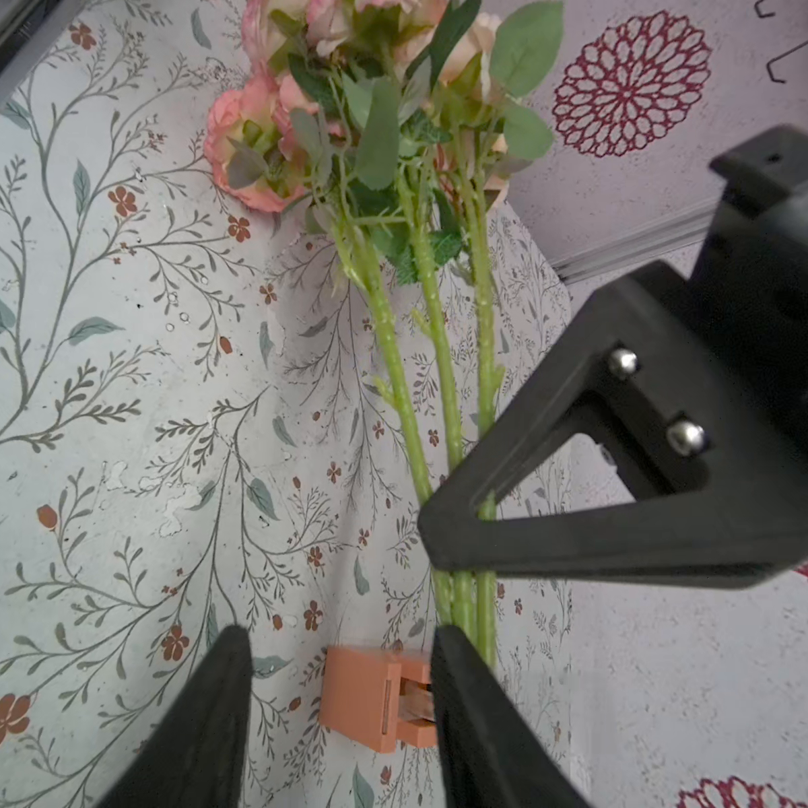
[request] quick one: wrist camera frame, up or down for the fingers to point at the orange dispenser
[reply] down
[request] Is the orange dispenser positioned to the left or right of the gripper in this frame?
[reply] right
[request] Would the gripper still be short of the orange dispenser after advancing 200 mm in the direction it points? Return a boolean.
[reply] false
